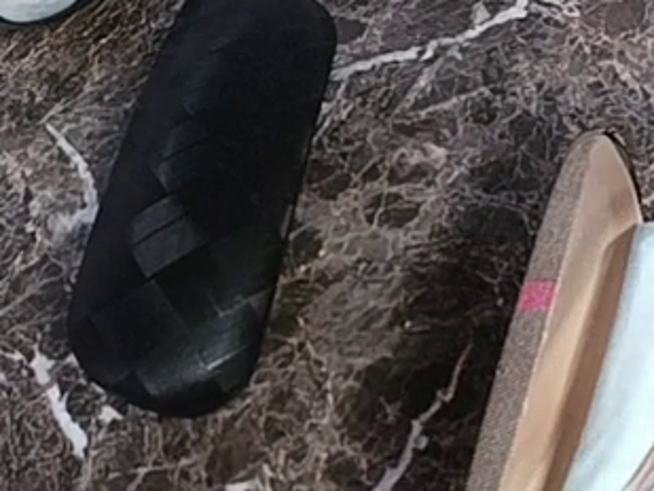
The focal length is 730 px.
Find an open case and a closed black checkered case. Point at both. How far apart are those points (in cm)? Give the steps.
Open case: pixel (587, 365), depth ≈ 21.4 cm
Closed black checkered case: pixel (202, 195), depth ≈ 21.6 cm
Offset across the image ≈ 12.9 cm
Depth offset = 21.6 − 21.4 = 0.2 cm
Distance = √(offset across the image² + depth offset²) = √(12.9² + 0.2²) = 12.9 cm
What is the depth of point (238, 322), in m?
0.209
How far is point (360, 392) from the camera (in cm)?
23.0
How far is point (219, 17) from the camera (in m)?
0.243
